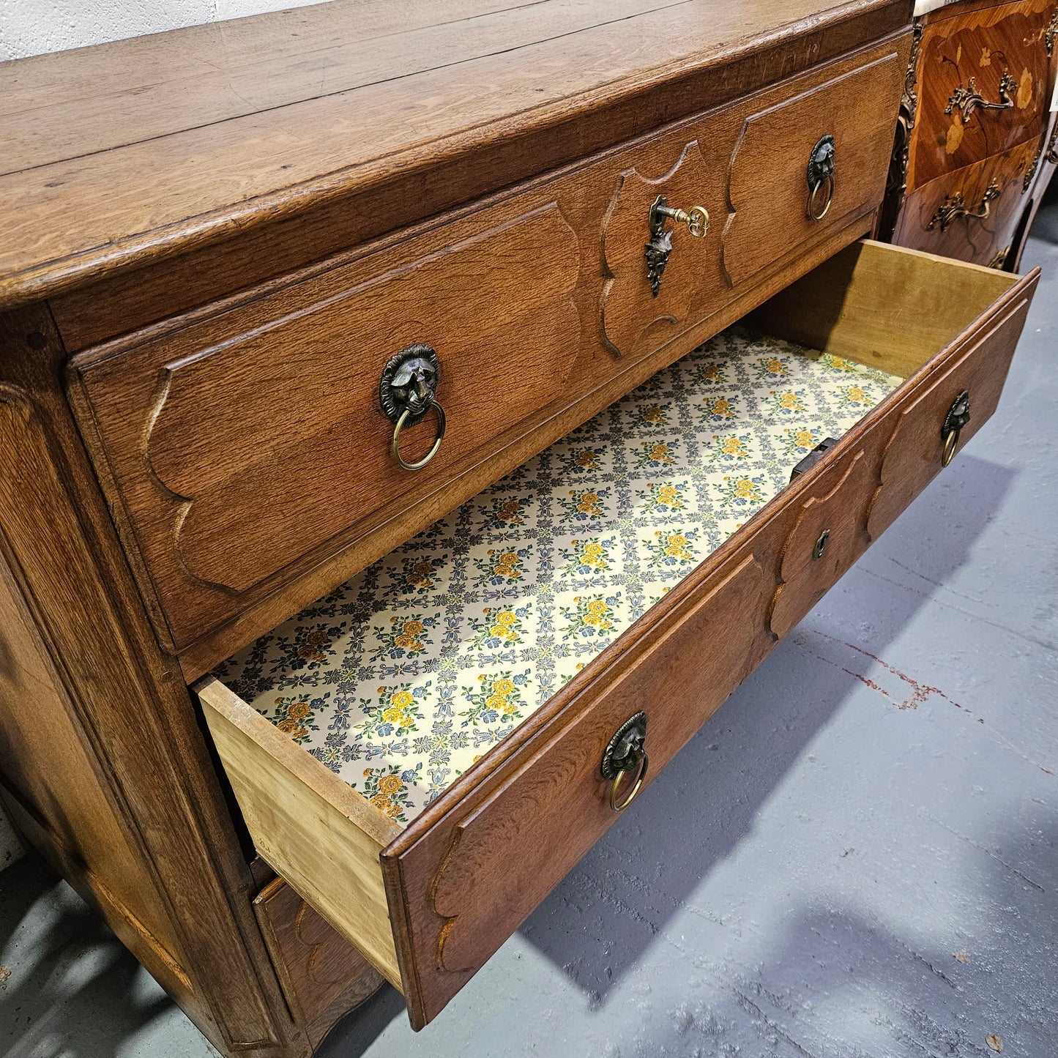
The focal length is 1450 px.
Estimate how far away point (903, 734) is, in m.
1.929
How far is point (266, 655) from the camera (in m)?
1.429
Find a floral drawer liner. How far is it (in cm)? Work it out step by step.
Location: (544, 566)
Edge pixels: (295, 741), (840, 360)
Span in pixels = √((840 - 295)² + (741 - 360)²) = 665 px
Real span ≈ 70.5 cm
Depth = focal length · real span / span in pixels = 1450 · 70.5 / 665 = 153.7 cm
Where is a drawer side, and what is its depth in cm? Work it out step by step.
Location: (307, 825)
Edge pixels: (206, 679), (402, 991)
Span in pixels = √((402 - 206)² + (991 - 679)²) = 368 px
Real span ≈ 29.2 cm
Depth = focal length · real span / span in pixels = 1450 · 29.2 / 368 = 115.1 cm
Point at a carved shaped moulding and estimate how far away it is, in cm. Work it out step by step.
Location: (310, 403)
Edge pixels: (128, 518), (577, 259)
Span in pixels = √((577 - 128)² + (518 - 259)²) = 518 px
Real span ≈ 41.0 cm
Depth = focal length · real span / span in pixels = 1450 · 41.0 / 518 = 114.8 cm
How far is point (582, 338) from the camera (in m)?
1.379
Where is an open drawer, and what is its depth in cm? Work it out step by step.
Location: (596, 610)
Edge pixels: (285, 876), (1034, 273)
Span in pixels = √((1034 - 285)² + (876 - 273)²) = 962 px
Real span ≈ 95.8 cm
Depth = focal length · real span / span in pixels = 1450 · 95.8 / 962 = 144.4 cm
